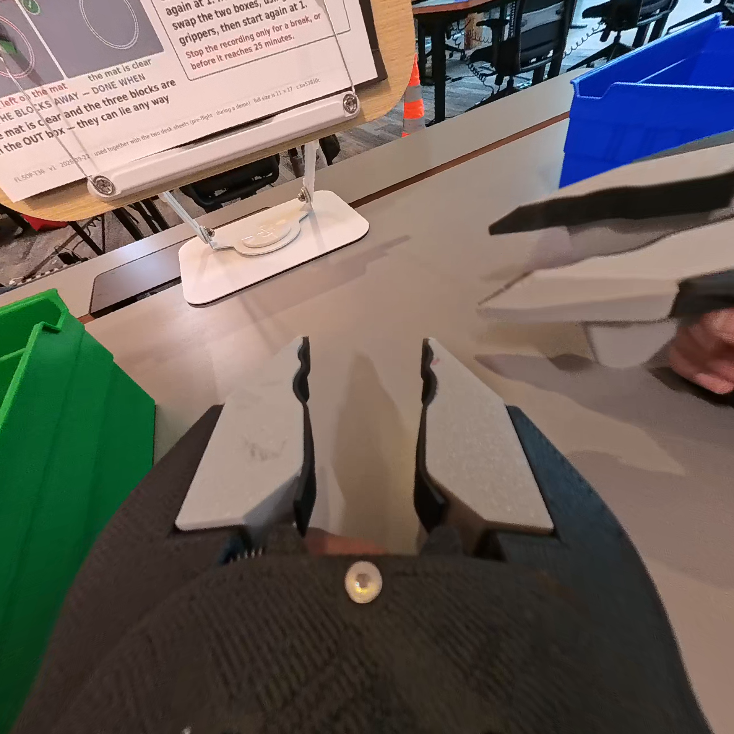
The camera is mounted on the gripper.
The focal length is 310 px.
(1) What's the distance from my viewpoint to the blue bin seen at column 655, row 99?
Solution: 8.6 inches.
(2) What is the direct line distance between the grey table seen at column 397, row 286 and the printed instruction sheet seen at column 198, row 59?
Solution: 8.4 inches.
(3) Depth estimate for the white stand seen at column 274, row 246, please.
Solution: 14.4 inches.
(4) i need the depth for the grey table seen at column 397, row 286
Solution: 11.5 inches.
